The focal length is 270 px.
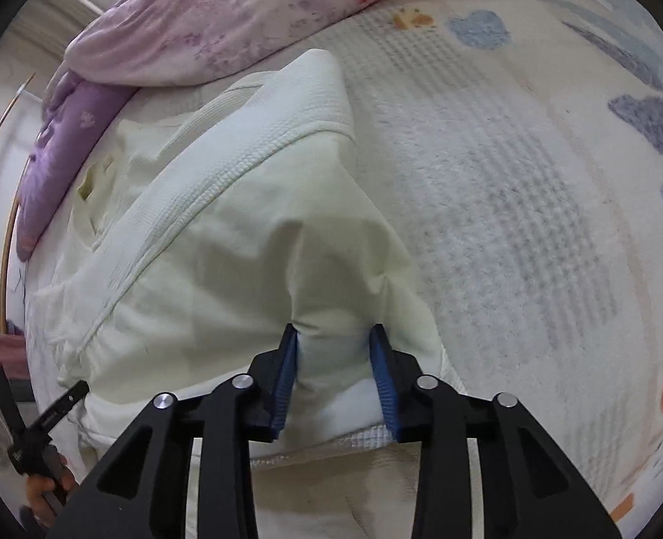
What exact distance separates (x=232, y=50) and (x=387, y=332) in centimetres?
29.9

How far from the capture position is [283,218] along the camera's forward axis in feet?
0.354

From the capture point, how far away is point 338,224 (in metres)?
0.103

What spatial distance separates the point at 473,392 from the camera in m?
0.113

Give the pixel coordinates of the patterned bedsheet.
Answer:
(530, 220)

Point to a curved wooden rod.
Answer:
[6, 243]

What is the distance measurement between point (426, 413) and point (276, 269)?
84 millimetres

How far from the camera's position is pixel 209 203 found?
0.451ft

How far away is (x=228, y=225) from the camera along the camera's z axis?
0.427 ft

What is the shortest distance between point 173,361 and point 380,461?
0.463ft

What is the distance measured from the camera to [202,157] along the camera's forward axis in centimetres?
14.9

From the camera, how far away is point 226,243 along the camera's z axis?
13.0cm

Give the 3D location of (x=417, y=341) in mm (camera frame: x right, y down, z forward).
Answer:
(37, 31, 108)

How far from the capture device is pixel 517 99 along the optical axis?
0.118 m

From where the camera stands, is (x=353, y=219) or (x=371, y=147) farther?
(x=371, y=147)

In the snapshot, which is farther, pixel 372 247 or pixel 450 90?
pixel 450 90

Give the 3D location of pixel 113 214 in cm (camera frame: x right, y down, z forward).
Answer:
(-22.8, -5.6, 20.8)

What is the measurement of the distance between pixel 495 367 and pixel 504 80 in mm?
186

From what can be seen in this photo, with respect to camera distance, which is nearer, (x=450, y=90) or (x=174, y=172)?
(x=450, y=90)
